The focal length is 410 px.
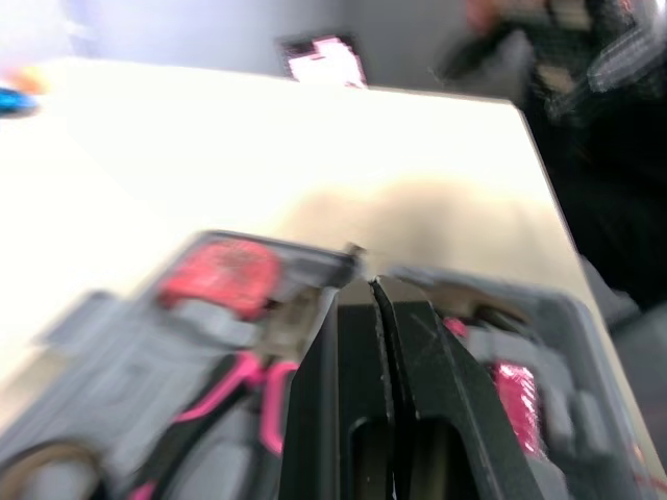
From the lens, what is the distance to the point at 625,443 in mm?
165

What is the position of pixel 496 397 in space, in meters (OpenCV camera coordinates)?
(0.024, 0.022, 0.062)

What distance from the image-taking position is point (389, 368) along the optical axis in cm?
6.5

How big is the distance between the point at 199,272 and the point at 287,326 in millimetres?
66

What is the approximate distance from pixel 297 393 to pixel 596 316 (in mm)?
221

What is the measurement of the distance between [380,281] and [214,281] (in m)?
0.162

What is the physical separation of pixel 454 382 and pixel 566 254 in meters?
0.270

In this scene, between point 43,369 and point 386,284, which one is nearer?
point 386,284

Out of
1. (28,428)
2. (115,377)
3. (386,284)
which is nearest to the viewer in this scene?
(386,284)

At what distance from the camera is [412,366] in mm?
62

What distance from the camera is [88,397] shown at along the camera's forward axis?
0.178m

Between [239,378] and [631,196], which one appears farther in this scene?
[631,196]

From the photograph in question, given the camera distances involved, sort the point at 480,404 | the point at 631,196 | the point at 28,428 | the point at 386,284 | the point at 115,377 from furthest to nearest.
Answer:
1. the point at 631,196
2. the point at 115,377
3. the point at 28,428
4. the point at 386,284
5. the point at 480,404

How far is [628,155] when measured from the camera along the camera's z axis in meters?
0.805

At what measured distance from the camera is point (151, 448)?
0.158 m

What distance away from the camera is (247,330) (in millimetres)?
207

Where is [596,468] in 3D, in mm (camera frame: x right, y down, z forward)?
(100, 82, 156)

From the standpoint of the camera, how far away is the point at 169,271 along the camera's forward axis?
237mm

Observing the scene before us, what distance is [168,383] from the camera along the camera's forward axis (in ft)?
0.602

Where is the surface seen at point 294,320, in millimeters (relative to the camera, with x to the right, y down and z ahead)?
(-22, 35, 212)

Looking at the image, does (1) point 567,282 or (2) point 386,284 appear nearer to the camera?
(2) point 386,284

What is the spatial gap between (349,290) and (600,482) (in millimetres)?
140

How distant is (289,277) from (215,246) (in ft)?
0.174
